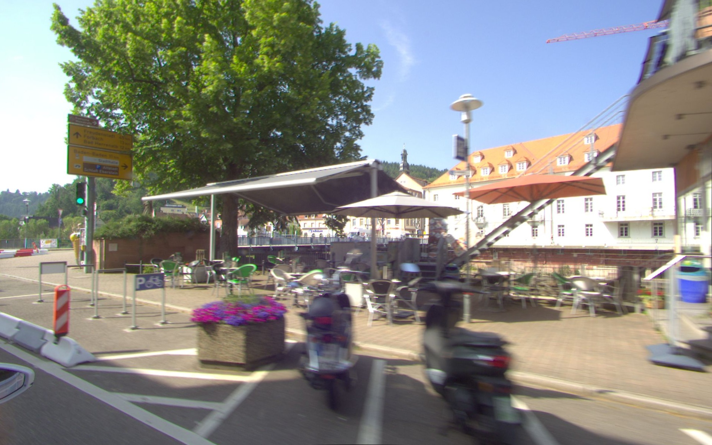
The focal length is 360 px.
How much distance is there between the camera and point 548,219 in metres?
55.0

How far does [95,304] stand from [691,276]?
11.3 meters

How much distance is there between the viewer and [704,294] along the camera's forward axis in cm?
688

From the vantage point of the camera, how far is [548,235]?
54864 mm

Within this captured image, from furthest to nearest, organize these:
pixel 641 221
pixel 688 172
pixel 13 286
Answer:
1. pixel 641 221
2. pixel 13 286
3. pixel 688 172

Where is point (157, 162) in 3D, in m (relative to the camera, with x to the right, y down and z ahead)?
(-8.53, -2.76, 15.63)

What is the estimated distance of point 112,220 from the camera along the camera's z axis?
15.7 metres

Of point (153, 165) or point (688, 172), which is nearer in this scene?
point (688, 172)

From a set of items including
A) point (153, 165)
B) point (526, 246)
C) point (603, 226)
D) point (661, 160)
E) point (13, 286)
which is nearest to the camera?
point (661, 160)

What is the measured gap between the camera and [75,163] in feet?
46.5

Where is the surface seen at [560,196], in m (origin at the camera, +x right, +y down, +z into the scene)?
(5.50, -0.85, 9.83)

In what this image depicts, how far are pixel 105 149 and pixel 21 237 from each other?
28.1 metres

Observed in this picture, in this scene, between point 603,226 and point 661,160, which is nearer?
point 661,160

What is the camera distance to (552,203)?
11.3 m

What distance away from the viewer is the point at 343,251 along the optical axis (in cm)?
1402

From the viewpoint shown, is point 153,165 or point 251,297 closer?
point 251,297

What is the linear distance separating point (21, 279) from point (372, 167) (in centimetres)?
1215

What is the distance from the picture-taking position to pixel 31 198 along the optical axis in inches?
1316

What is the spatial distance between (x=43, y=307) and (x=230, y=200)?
917 cm

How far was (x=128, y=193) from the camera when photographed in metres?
18.1

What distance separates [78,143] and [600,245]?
5722 cm

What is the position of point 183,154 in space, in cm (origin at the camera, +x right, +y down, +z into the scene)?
(-718, -297, 1508)

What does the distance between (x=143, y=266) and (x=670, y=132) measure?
16.4 metres
